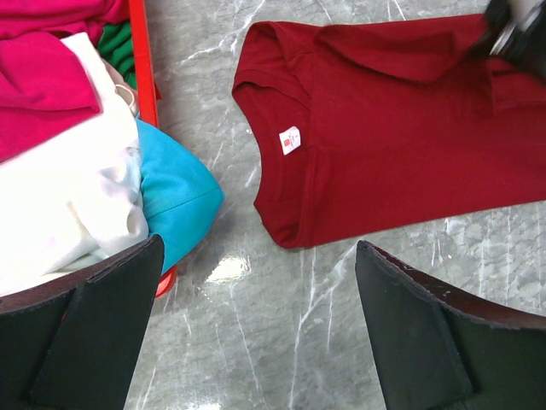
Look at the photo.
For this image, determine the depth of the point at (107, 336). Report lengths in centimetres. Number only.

10.0

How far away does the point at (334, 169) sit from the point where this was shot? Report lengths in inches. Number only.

14.4

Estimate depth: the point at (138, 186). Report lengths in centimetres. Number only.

26.2

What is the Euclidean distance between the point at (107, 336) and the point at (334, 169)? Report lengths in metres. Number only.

0.303

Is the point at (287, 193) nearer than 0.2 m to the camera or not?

nope

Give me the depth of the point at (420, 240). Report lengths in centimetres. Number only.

35.6

